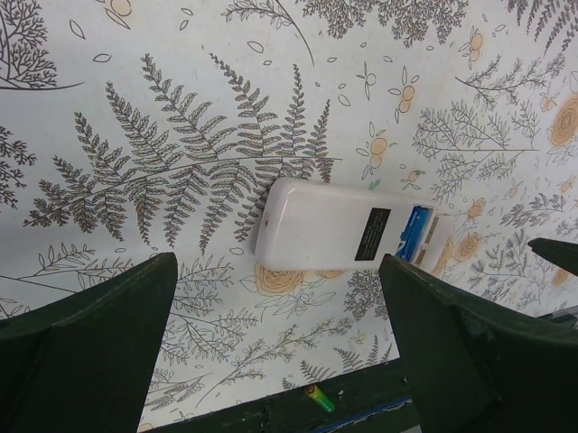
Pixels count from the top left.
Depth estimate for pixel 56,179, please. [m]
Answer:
0.151 m.
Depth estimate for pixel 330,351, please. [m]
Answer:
0.284 m.
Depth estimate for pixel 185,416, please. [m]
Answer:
0.241 m.
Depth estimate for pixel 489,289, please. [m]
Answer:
0.366 m.
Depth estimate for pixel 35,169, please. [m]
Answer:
0.146 m.
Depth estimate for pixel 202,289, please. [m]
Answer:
0.207 m.
